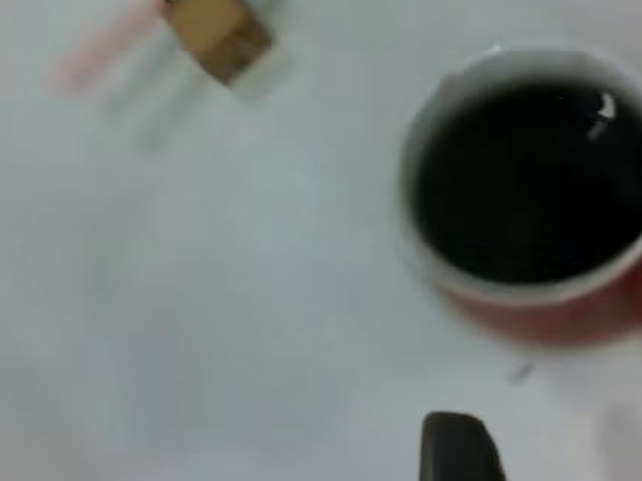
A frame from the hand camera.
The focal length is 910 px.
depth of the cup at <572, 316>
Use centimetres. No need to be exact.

The depth of the cup at <572, 316> is 30 centimetres.

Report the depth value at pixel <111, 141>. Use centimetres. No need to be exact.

The z-distance from the camera to pixel <111, 141> is 45 centimetres.

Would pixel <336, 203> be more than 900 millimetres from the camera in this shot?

No

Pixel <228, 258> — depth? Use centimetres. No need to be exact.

Pixel <228, 258> sits 41 centimetres from the camera.

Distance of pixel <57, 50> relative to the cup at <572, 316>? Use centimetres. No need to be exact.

Straight-line distance, the cup at <572, 316> to pixel <57, 50>: 31 centimetres.

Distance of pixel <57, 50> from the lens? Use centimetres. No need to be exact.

Along the camera's viewing axis, pixel <57, 50> is 48 centimetres out.

